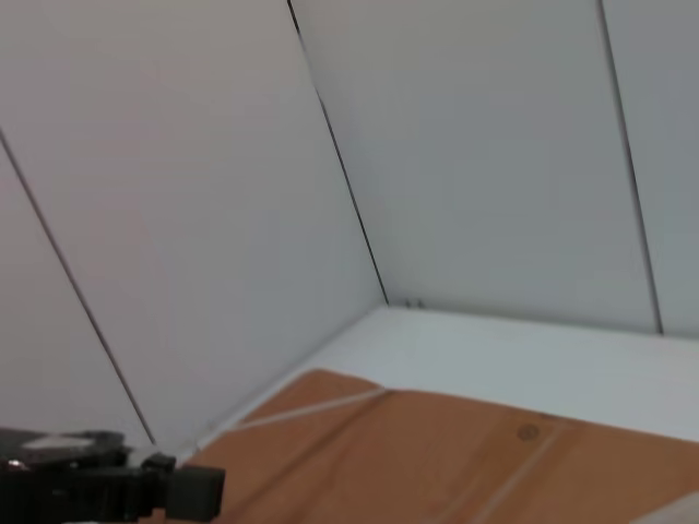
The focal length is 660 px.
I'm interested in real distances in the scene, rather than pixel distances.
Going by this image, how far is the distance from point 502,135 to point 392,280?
0.322m

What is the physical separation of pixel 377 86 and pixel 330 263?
0.870 feet

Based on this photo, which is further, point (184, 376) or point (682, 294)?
point (184, 376)

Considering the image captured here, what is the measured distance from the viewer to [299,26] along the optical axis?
2.890 feet

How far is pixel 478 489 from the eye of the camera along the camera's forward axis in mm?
549

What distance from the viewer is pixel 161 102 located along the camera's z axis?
2.557ft

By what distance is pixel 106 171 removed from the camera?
2.449ft

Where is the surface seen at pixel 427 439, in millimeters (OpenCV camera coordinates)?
(68, 170, 641)

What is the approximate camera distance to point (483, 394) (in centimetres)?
69.7

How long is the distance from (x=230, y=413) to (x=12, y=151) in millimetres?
401

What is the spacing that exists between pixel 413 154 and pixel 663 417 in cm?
42.9

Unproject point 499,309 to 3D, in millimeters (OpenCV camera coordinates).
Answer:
(185, 60, 858)

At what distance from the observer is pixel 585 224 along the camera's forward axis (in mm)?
711

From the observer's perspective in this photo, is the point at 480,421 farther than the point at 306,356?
No

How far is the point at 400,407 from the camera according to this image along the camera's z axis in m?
0.718

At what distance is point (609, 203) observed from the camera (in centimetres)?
67.9

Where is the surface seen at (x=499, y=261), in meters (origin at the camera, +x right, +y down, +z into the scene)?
(0.177, -0.003, 0.822)

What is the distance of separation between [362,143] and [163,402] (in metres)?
0.422

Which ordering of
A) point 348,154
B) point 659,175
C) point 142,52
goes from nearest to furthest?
point 659,175 → point 142,52 → point 348,154

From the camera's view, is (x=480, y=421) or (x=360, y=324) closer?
(x=480, y=421)

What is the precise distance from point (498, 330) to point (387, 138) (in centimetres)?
28.5

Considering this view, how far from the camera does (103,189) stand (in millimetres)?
746

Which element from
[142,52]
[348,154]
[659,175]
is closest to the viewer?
[659,175]
